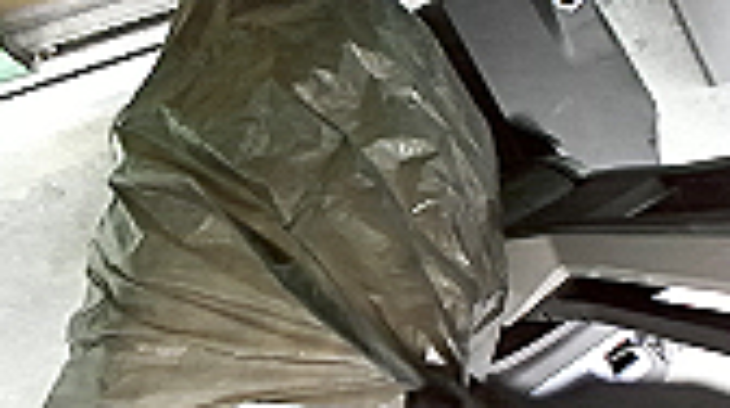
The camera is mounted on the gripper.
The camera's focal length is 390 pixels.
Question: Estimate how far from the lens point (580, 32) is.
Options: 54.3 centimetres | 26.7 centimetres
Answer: 54.3 centimetres

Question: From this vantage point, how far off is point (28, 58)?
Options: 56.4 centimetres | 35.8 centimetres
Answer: 56.4 centimetres

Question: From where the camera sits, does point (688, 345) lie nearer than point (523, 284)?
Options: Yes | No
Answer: Yes

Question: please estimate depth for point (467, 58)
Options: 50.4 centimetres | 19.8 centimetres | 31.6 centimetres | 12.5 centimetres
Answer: 50.4 centimetres

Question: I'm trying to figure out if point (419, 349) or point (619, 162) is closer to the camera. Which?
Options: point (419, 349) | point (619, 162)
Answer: point (419, 349)

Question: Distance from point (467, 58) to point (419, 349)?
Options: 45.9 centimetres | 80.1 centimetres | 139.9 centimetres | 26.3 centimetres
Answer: 45.9 centimetres

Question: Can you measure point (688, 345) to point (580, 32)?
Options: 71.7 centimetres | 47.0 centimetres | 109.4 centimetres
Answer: 47.0 centimetres

